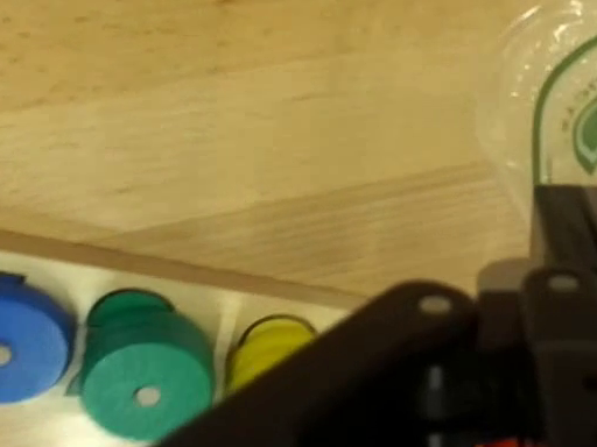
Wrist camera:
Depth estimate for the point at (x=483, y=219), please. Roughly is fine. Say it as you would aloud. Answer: Thirty-one centimetres.
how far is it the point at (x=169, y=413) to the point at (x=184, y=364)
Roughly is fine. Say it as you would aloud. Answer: Two centimetres.
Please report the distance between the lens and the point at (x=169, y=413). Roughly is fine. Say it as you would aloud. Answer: Twenty-eight centimetres.
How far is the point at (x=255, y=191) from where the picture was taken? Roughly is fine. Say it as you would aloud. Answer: Twenty-nine centimetres.
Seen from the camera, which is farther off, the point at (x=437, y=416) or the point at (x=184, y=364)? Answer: The point at (x=184, y=364).
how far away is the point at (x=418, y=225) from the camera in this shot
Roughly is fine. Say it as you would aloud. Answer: Thirty-one centimetres.
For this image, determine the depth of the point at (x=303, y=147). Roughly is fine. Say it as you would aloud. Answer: Twenty-nine centimetres.
